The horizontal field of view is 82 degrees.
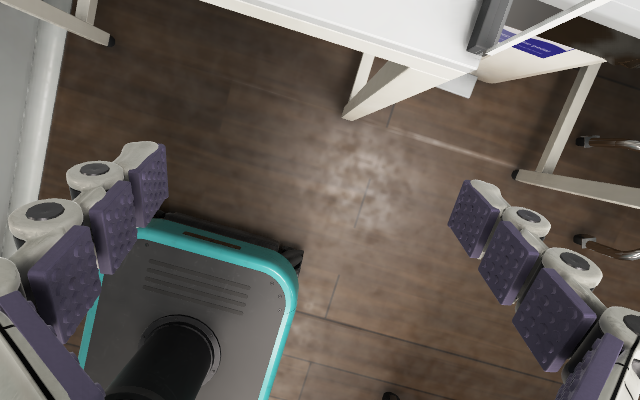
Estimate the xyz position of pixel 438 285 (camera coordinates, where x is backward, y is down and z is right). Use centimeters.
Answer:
(-112.0, 25.8, 35.8)

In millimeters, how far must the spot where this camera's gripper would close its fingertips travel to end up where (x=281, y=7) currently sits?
128

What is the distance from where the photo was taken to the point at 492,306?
1.133 metres

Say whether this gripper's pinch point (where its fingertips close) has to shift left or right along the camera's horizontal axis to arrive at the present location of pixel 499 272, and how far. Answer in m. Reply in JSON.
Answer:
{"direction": "right", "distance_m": 0.060}

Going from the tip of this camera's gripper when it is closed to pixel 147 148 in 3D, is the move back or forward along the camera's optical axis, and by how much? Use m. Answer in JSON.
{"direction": "back", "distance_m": 0.021}

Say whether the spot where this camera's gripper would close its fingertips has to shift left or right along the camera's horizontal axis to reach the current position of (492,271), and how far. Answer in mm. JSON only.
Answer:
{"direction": "right", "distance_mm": 60}

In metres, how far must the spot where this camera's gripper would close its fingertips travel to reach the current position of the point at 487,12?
0.145

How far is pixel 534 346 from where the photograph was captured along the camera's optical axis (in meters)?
0.104

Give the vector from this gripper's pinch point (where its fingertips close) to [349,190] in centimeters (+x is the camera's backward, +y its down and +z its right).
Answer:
(-91.9, -2.2, 8.6)

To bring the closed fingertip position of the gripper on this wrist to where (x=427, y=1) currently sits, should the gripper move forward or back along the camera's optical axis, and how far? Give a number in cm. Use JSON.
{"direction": "forward", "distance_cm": 6.6}

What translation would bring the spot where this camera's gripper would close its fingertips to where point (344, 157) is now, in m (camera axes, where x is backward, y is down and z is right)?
(-0.902, -0.115, 0.071)

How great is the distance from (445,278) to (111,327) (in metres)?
0.905

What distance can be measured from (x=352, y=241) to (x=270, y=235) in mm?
242

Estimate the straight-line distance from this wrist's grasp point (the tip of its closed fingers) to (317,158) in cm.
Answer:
90.9

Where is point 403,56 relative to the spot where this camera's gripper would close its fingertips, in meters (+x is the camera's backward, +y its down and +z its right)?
(-0.091, -0.088, 0.055)

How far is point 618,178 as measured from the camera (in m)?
1.069

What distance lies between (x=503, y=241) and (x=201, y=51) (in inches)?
41.04

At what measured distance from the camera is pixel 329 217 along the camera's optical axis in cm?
108.1

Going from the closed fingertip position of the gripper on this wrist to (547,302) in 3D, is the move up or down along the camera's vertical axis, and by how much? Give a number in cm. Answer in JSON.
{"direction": "down", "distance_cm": 3.3}

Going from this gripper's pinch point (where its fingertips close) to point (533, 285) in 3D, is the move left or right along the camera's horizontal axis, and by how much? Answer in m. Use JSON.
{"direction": "right", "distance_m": 0.062}
